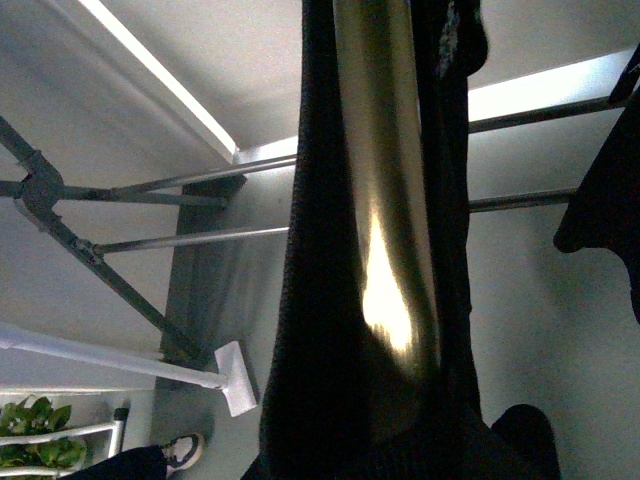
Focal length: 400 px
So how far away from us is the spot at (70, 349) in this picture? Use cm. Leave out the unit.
92.6

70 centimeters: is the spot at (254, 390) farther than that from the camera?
Yes.

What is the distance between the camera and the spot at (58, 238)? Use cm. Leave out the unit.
97.8

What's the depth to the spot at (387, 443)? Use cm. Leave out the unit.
7.4

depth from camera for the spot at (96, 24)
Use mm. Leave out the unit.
1058

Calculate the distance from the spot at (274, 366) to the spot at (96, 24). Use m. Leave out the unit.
1.299

